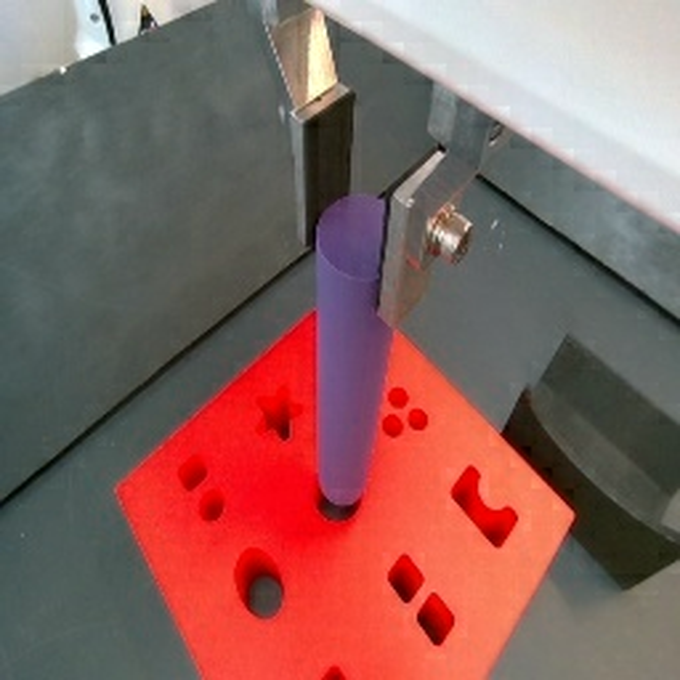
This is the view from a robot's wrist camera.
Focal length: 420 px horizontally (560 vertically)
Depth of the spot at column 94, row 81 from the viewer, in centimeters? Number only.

35.4

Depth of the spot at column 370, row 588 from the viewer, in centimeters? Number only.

26.2

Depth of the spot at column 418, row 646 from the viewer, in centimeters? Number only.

24.7

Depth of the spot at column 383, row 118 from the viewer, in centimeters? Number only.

51.4

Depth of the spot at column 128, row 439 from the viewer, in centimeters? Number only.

36.4

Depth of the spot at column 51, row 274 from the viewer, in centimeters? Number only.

34.4

